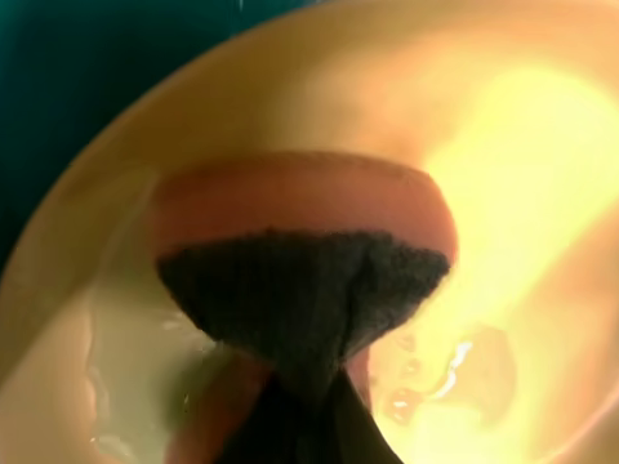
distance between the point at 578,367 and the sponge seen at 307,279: 102 millimetres.
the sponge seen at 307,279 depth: 83 millimetres.
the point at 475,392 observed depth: 130 millimetres.
